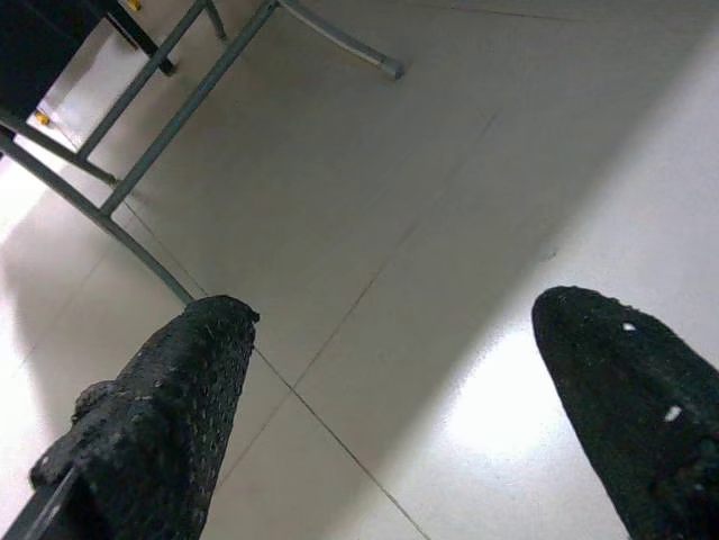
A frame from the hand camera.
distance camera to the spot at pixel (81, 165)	94.1 cm
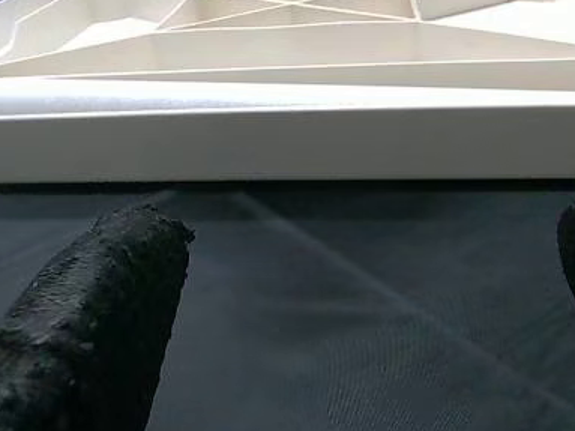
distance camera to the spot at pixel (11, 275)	20.9 cm
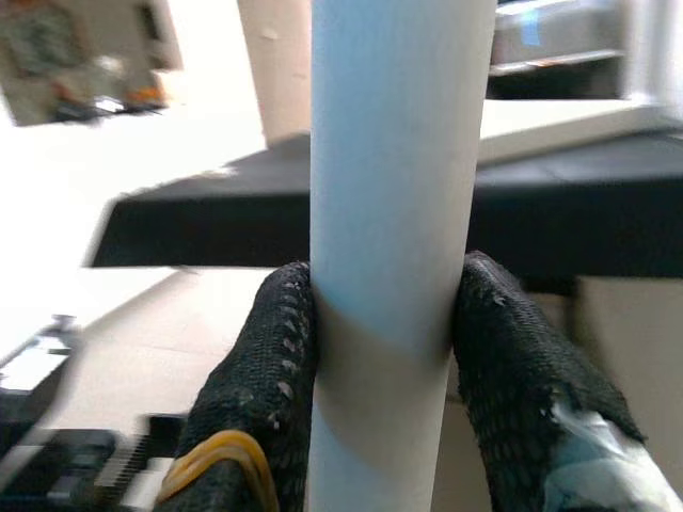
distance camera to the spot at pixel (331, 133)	7.3 cm
